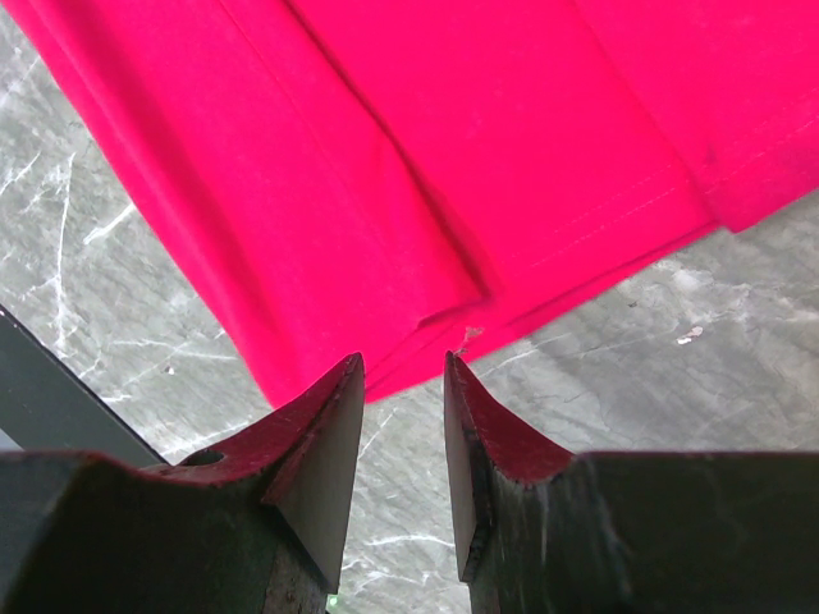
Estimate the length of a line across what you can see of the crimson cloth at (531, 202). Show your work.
True size ≈ 25.9 cm
Edge pixels: (136, 202), (787, 202)
Apparent size = 787 - 136 = 651 px
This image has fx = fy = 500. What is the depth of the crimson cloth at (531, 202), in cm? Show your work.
Distance = focal length · true size / apparent size = 500 · 25.9 / 651 = 19.9 cm
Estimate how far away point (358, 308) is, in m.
0.21
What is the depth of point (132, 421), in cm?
32.1
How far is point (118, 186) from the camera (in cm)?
24.7
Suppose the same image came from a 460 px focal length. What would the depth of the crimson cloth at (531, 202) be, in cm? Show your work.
Distance = focal length · true size / apparent size = 460 · 25.9 / 651 = 18.3 cm
